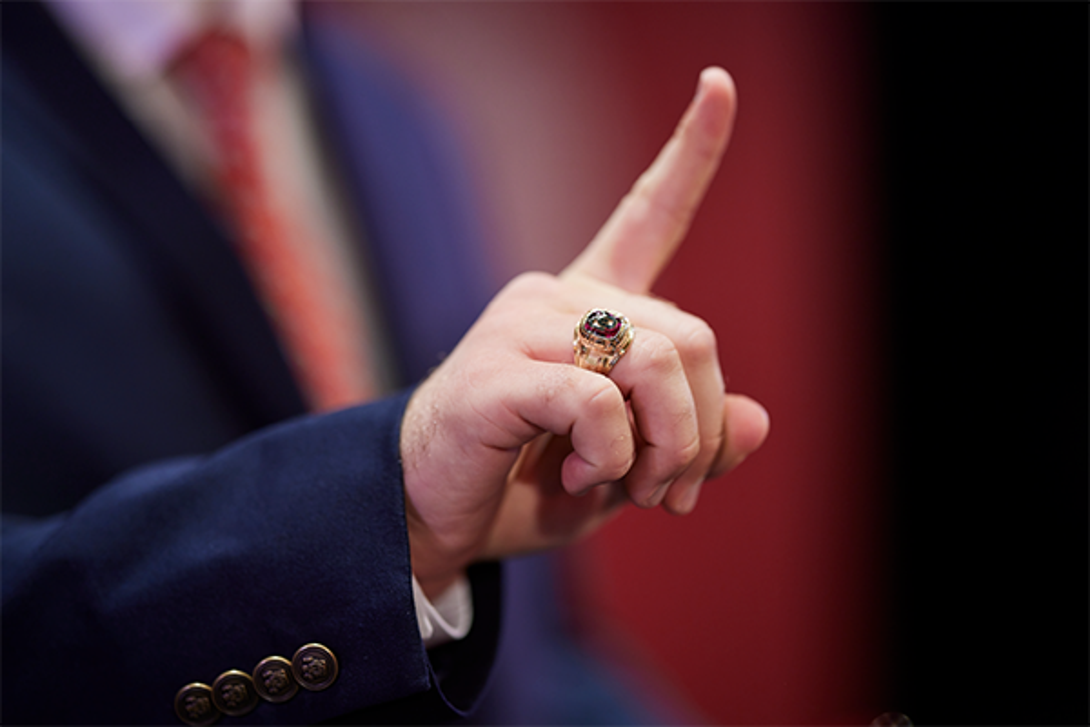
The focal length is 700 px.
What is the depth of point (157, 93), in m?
0.340
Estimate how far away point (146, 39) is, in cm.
33.5
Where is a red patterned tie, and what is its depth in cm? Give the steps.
Position in the image: (273, 231)
Edge pixels: (197, 42), (342, 406)
Size in the image = √((342 − 197)² + (406 − 42)²) = 392 px
Physical size ≈ 20.0 cm
Distance = focal length × physical size ÷ size in the image = 700 × 20.0 ÷ 392 = 35.7 cm
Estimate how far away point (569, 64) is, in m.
0.352
